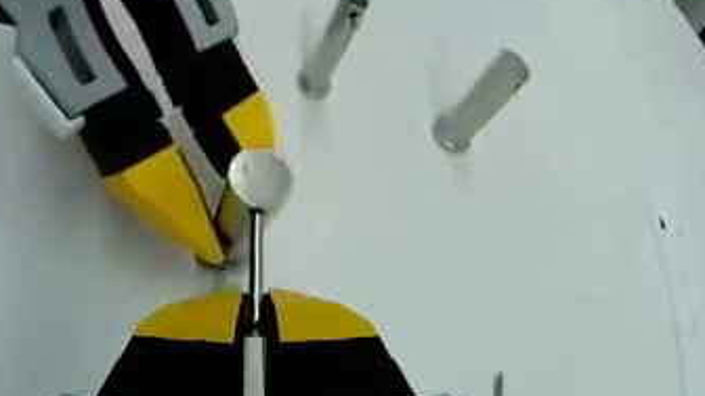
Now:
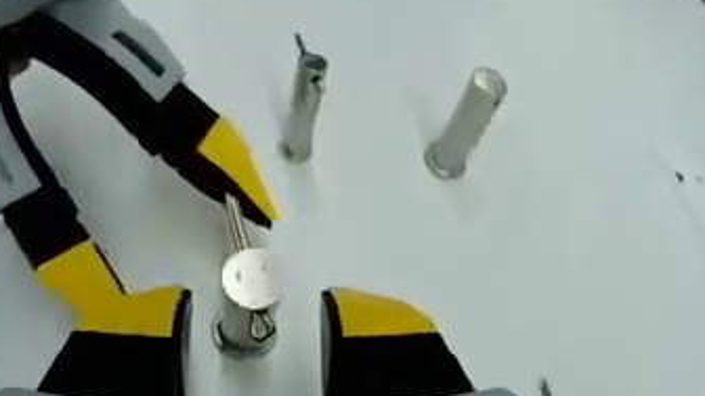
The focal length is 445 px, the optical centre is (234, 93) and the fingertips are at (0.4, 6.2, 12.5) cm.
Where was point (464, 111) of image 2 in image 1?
[481, 90]
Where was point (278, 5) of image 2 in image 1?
out of view
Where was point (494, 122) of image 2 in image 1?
[506, 108]
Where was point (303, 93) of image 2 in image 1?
[337, 25]
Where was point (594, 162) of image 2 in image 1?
[587, 181]
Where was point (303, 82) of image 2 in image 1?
[340, 15]
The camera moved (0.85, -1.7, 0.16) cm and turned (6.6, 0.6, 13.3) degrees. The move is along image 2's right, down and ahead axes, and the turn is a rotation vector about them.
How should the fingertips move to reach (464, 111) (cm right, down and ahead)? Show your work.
In image 1: (481, 90)
Lens distortion: too large to triangulate
Depth by eye: about 19.6 cm
Right of the camera: about 11.2 cm
Down from the camera: about 0.9 cm
Offset = (right, down, depth) - fingertips = (11.2, 0.9, 19.6) - (0.4, 6.2, 12.5) = (10.8, -5.3, 7.1) cm
Between the fingers? no
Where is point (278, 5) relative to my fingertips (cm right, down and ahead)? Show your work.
In image 1: out of view, so can't triangulate
Depth by eye: about 33.1 cm
Right of the camera: about 3.3 cm
Down from the camera: about -6.7 cm
Offset = (right, down, depth) - fingertips = (3.3, -6.7, 33.1) - (0.4, 6.2, 12.5) = (2.9, -12.9, 20.6) cm
Between the fingers? no
